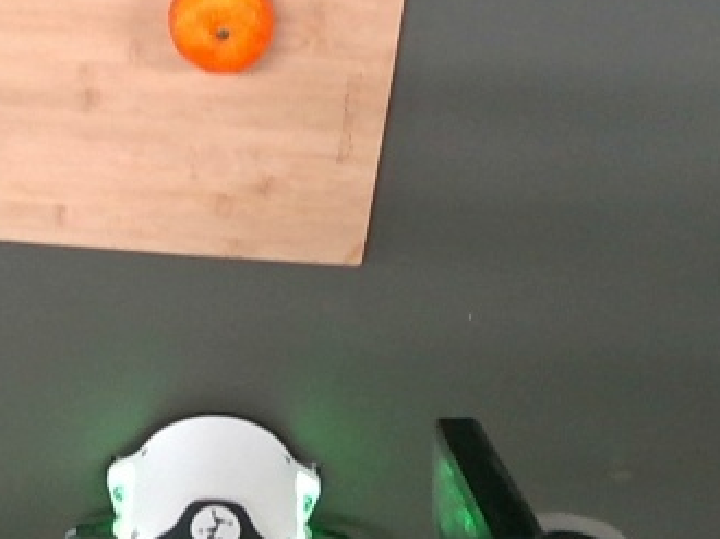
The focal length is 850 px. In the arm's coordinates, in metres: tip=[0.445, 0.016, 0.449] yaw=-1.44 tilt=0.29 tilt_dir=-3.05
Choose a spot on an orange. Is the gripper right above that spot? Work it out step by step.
Orange: at (221, 9)
Where the gripper would land: (231, 27)
Gap right in the picture ≈ -0.006 m
Gap up in the picture ≈ 0.011 m
Picture right, in the arm's axes = (cos(yaw), sin(yaw)) = (cos(-1.44), sin(-1.44)) = (0.130, -0.991)
Picture up, in the arm's axes = (-sin(yaw), cos(yaw)) = (0.991, 0.130)
Move = gap right × picture right + gap up × picture up = -0.006 × (0.130, -0.991) + 0.011 × (0.991, 0.130) = (0.010, 0.007) m
Goal = tip + move = (0.445, 0.016) + (0.010, 0.007) = (0.455, 0.023) m
Length of the move = √(0.010² + 0.007²) = 0.012 m
Lined up (within 0.02 m)? 0.012 < 0.02, so yes
